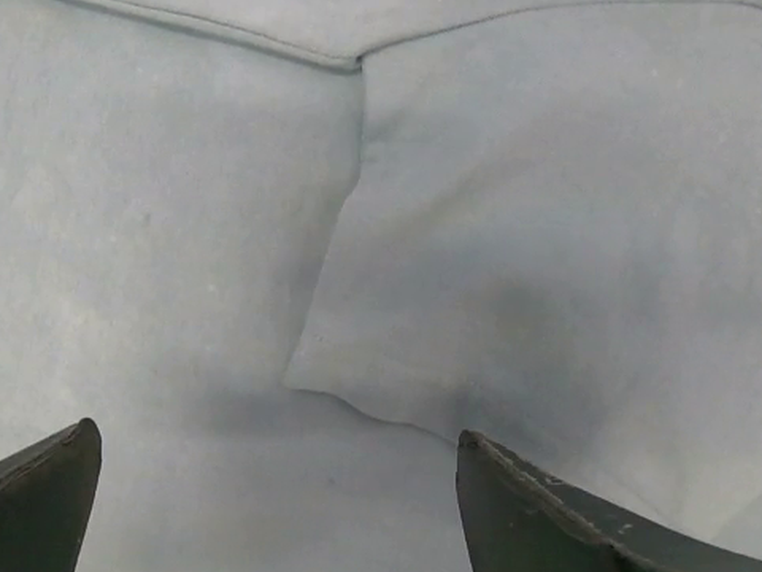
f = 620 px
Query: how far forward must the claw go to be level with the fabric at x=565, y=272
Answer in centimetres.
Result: 8.2 cm.
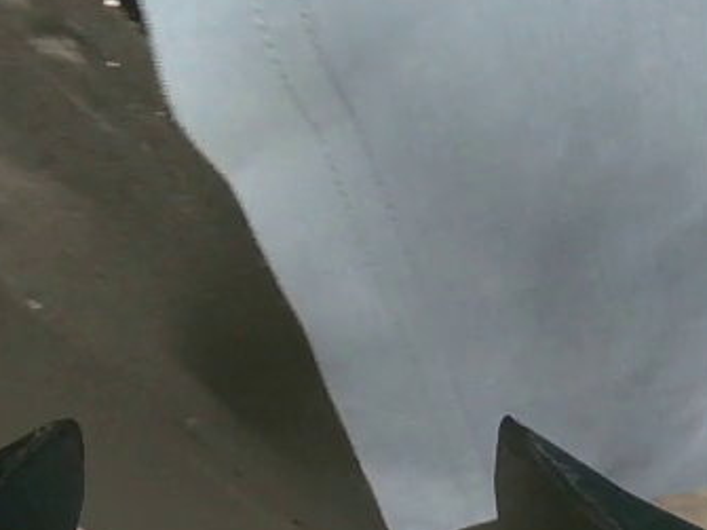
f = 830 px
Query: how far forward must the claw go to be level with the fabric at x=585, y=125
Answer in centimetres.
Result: 3.4 cm.
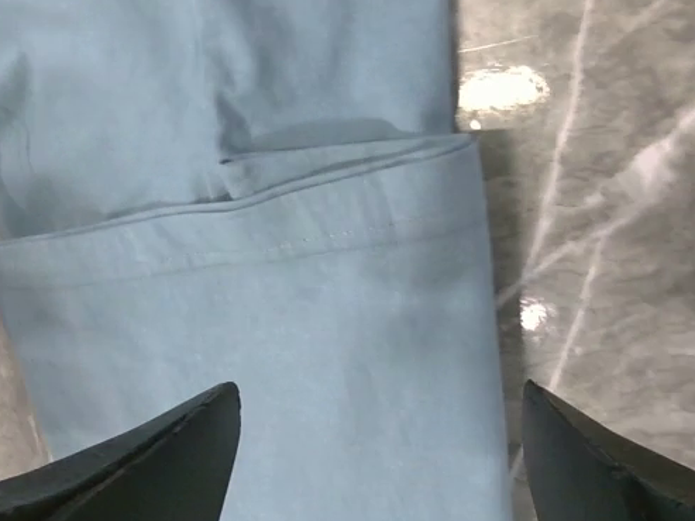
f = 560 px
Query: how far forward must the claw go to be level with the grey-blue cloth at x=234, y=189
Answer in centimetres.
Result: 9.5 cm.
